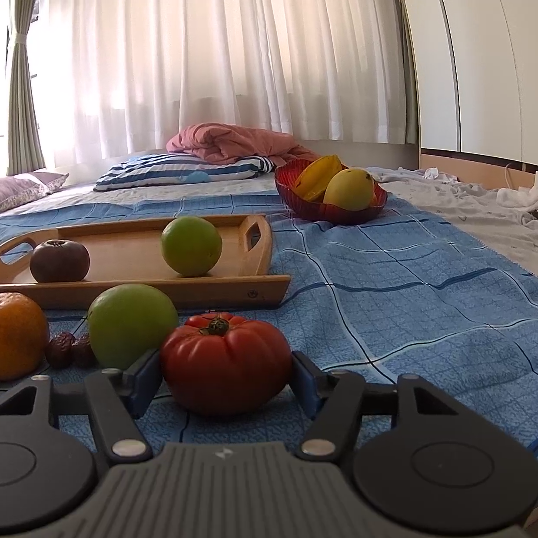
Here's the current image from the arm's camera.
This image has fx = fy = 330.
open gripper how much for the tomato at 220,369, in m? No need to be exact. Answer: roughly 0.05 m
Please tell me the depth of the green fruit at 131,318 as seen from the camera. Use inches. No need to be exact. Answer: roughly 7 in
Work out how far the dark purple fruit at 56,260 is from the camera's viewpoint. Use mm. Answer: roughly 297 mm
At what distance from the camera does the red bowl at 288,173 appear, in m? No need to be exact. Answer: roughly 0.63 m
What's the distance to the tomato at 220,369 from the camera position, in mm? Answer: roughly 120 mm
